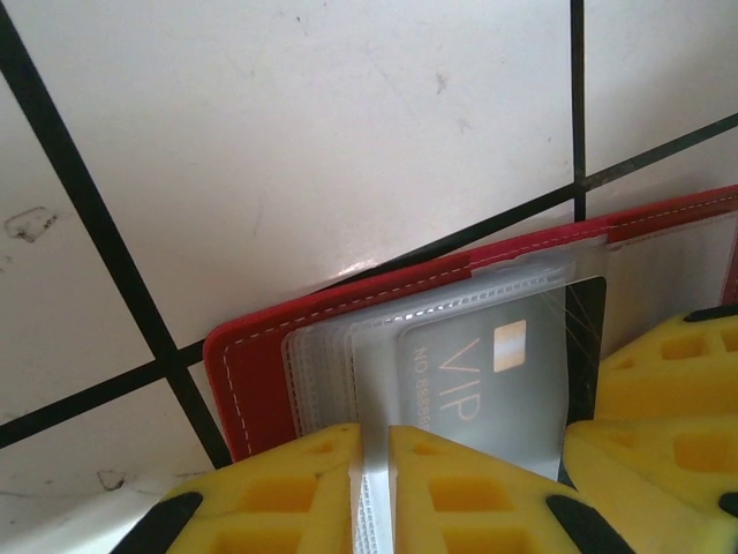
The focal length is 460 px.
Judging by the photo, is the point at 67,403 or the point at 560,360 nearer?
the point at 67,403

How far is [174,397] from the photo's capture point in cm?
8.4

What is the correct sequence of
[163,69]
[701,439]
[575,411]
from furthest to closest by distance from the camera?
[575,411]
[701,439]
[163,69]

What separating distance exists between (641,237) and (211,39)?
0.110 meters

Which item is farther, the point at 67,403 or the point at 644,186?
the point at 644,186

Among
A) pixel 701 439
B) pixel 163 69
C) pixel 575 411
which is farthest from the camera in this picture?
pixel 575 411

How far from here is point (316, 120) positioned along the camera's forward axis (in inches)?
3.09

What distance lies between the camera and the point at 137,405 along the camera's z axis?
0.081 metres

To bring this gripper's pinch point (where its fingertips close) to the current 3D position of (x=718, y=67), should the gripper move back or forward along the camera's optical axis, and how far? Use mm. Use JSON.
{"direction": "forward", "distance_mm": 26}

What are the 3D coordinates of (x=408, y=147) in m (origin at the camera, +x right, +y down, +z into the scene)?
(0.008, -0.025, 0.088)

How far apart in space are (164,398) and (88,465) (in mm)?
17

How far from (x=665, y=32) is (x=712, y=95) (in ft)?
0.092

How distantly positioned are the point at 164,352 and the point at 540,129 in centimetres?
8.9

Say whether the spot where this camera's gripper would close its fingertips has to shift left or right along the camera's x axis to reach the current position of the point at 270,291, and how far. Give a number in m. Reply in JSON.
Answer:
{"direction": "left", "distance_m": 0.019}

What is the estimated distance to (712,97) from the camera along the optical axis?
122 mm

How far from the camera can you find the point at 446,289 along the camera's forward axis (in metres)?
0.096

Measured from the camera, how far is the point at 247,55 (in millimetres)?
71

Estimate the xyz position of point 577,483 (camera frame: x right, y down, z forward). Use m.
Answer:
(0.052, 0.050, 0.111)

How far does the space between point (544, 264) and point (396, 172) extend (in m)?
0.041

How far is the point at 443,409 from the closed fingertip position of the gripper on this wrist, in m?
0.017

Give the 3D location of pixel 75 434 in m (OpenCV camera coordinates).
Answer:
(-0.050, 0.027, 0.078)

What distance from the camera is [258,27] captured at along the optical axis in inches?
2.75

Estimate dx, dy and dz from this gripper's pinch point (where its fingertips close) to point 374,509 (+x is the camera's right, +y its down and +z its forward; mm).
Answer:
(0, 17, 7)

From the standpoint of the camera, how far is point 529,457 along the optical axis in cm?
11.2

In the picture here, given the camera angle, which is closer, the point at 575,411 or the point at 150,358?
the point at 150,358

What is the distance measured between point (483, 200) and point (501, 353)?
0.034m

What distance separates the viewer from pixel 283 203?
0.081 m
